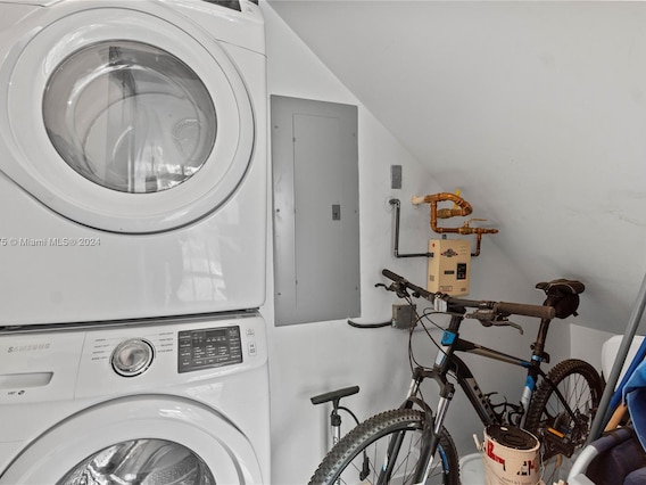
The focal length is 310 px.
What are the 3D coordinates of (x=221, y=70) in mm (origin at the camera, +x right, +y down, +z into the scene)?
(-266, -450, 799)

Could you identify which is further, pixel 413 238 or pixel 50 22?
pixel 413 238

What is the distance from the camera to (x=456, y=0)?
873 mm

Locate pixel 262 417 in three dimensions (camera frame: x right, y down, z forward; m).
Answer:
(-0.15, 0.42, 0.75)

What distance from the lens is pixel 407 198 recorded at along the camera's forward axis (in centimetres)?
155

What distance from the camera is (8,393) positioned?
1.97 feet

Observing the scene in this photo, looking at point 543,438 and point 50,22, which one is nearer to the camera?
point 50,22

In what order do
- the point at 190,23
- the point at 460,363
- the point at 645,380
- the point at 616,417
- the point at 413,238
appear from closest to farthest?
the point at 645,380
the point at 190,23
the point at 616,417
the point at 460,363
the point at 413,238

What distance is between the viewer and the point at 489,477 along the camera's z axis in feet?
3.75

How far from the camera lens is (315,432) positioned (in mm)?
1365

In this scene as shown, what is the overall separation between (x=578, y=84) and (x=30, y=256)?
1462 mm

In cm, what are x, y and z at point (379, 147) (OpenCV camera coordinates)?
(27, -46, 148)

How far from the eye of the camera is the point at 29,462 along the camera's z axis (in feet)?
1.90

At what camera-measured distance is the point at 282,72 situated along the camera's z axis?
131 centimetres

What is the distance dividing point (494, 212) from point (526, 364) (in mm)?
725

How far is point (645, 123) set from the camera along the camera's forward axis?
85cm

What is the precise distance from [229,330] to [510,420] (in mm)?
1554

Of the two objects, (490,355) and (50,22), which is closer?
(50,22)

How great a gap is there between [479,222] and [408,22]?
1.07 m

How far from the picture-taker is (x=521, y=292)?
1846 mm

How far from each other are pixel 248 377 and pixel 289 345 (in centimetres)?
60

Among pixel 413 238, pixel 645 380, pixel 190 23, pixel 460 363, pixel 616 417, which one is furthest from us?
pixel 413 238

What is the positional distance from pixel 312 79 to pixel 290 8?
27 cm
